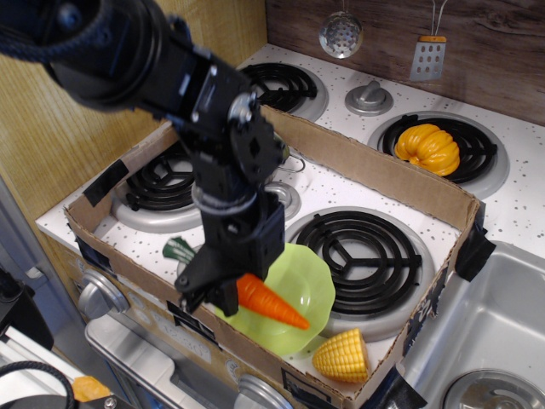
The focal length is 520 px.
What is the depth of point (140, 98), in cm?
18.7
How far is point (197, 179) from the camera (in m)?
0.30
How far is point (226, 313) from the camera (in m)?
0.36
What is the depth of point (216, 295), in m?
0.34
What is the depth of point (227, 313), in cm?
36.1
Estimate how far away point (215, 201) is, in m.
0.30
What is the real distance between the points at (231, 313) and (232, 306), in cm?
0.7
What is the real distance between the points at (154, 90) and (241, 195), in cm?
12.2
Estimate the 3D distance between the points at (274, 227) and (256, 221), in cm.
1.7
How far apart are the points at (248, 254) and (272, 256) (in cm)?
1.9
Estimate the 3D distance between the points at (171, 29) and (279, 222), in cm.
15.0
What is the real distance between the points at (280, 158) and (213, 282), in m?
0.09
